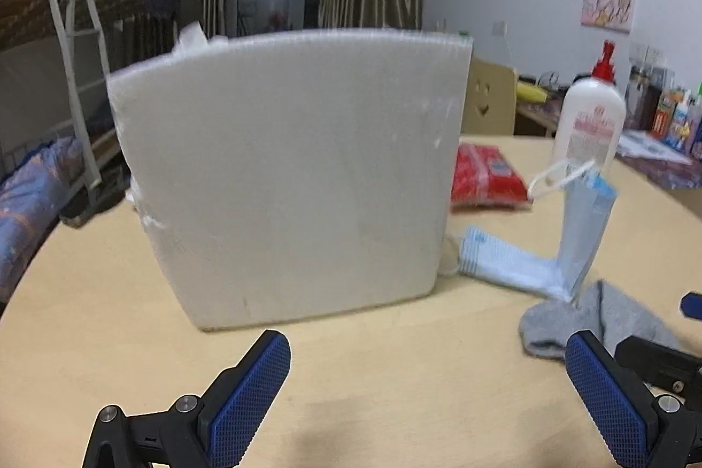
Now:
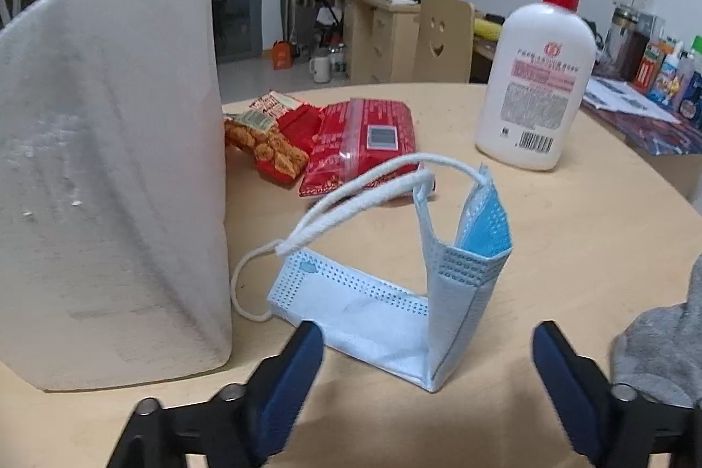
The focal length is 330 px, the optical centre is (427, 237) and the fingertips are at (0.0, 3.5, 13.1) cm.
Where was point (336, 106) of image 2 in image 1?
[458, 147]
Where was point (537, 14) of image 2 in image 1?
[588, 87]
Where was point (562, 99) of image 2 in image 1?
[605, 146]
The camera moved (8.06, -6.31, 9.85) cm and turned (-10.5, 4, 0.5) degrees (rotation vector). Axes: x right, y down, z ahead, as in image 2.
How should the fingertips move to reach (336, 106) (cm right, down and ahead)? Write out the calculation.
In image 1: (458, 147)
Lens distortion: too large to triangulate
Depth: about 25.5 cm
Right of the camera: about -7.6 cm
Down from the camera: about -11.0 cm
From the fingertips = (right, down, depth) - fingertips = (-7.6, -11.0, 25.5) - (0.0, 3.5, 13.1) = (-7.6, -14.5, 12.4) cm
Is that point where the fingertips would close? no
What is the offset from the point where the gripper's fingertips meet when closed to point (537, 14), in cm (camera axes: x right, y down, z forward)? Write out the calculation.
In image 1: (588, 87)
Lens distortion: too large to triangulate
Depth: about 19.2 cm
Right of the camera: about 8.1 cm
Down from the camera: about -16.4 cm
From the fingertips = (right, down, depth) - fingertips = (8.1, -16.4, 19.2) - (0.0, 3.5, 13.1) = (8.1, -19.9, 6.1) cm
Is that point where the fingertips would close? no
